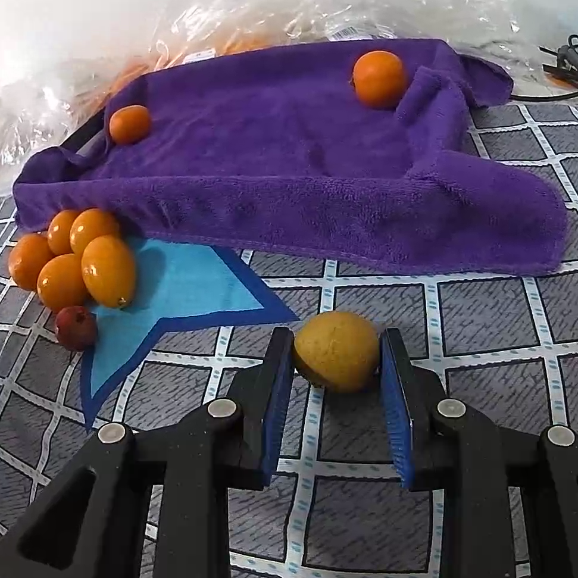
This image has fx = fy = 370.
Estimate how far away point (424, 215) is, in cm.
13.8
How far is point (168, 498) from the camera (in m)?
0.048
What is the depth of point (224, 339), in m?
0.144
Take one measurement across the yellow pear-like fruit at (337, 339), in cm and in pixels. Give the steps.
Real size ~ 2.5 cm
Opposite edges: (333, 391), (340, 311)
Apparent size = sqrt((340 - 333)**2 + (391 - 311)**2) = 80 px
